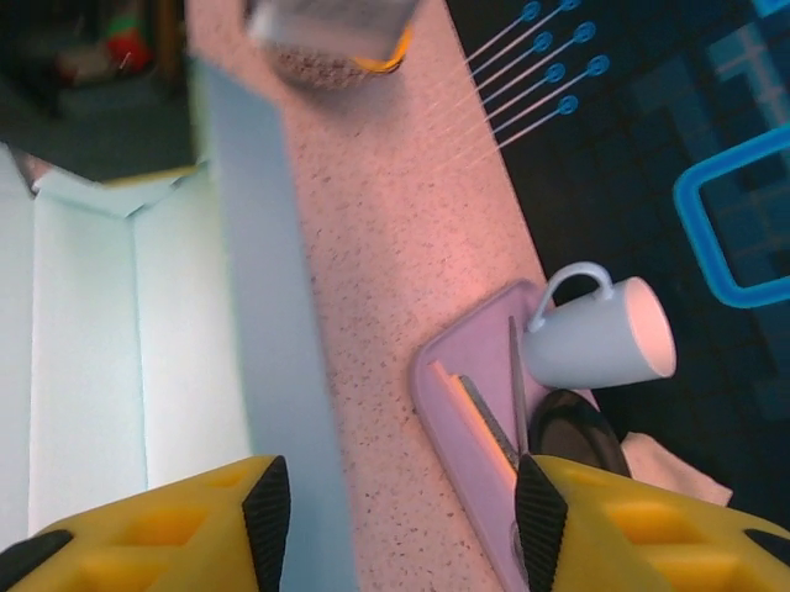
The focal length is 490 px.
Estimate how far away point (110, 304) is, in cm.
20.9
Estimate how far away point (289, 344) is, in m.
0.147
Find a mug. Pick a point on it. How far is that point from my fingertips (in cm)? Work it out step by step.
Where the fingertips would meet: at (403, 480), depth ≈ 9.3 cm
Mug: at (607, 338), depth ≈ 37.1 cm
Ahead = object depth - fingertip depth = 37.1 - 9.3 = 27.8 cm
Right of the fingertips ≈ 16.1 cm
Down from the fingertips ≈ -0.6 cm
Total distance = sqrt(ahead^2 + right^2 + down^2) = sqrt(27.8^2 + 16.1^2 + (-0.6)^2) = 32.1 cm
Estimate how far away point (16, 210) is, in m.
0.199
